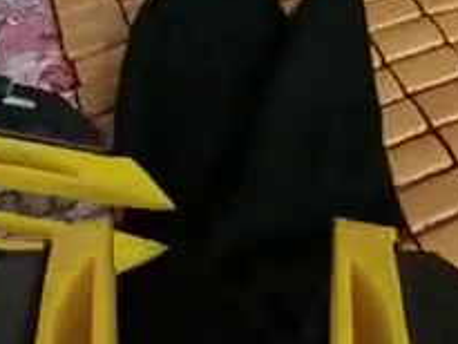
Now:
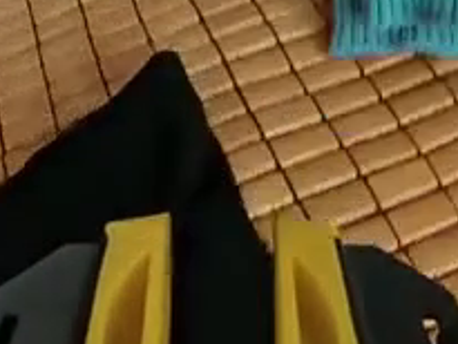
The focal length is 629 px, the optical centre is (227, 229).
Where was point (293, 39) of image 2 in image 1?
out of view
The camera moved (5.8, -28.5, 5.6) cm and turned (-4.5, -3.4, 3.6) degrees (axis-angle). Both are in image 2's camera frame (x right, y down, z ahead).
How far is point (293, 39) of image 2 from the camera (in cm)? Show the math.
In image 1: out of view, so can't triangulate
Depth by eye ≈ 39.9 cm
